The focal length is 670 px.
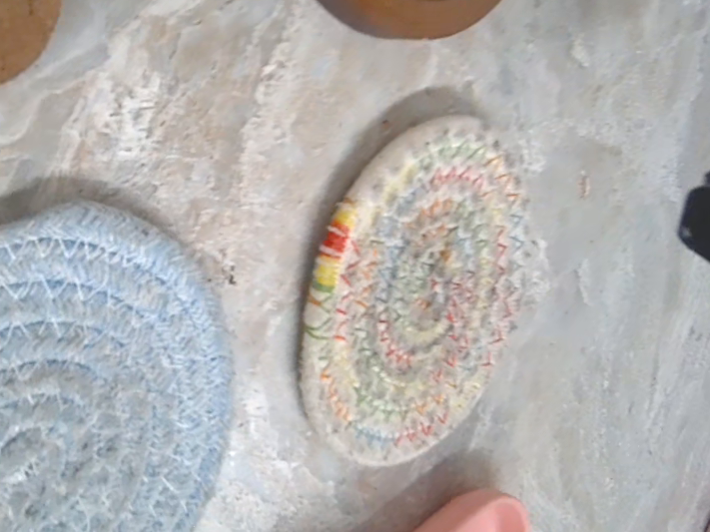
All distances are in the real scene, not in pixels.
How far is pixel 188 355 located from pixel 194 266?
21mm

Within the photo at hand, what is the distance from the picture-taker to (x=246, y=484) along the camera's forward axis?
198 millimetres

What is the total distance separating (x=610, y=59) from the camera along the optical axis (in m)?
0.286

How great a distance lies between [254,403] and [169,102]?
0.085 m

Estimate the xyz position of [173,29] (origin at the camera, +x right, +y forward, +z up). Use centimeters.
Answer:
(-4.1, 14.2, 5.0)

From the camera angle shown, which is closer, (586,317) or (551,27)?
(551,27)

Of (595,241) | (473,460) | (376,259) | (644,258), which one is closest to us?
(376,259)

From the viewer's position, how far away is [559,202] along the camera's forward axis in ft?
0.938

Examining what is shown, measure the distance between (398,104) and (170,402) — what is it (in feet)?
0.342

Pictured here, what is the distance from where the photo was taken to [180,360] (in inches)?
6.32

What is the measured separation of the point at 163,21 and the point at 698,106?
0.291 metres

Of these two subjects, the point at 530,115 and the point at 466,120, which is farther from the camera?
the point at 530,115

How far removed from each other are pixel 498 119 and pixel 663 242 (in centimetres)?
16.0

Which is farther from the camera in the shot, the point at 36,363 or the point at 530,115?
the point at 530,115

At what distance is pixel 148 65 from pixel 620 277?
26.2cm

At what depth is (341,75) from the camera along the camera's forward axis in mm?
184

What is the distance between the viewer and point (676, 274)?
1.274 ft

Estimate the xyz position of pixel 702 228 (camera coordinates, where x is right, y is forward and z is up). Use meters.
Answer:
(0.092, 0.213, 0.011)

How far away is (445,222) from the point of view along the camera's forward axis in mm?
222

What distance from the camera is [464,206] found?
0.744 feet

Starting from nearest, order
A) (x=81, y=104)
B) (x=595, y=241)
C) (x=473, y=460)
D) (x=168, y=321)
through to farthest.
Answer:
(x=81, y=104) < (x=168, y=321) < (x=473, y=460) < (x=595, y=241)

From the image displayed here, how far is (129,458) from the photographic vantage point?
6.17 inches

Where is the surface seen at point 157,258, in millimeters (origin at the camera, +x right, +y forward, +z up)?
(-46, 147, 1)
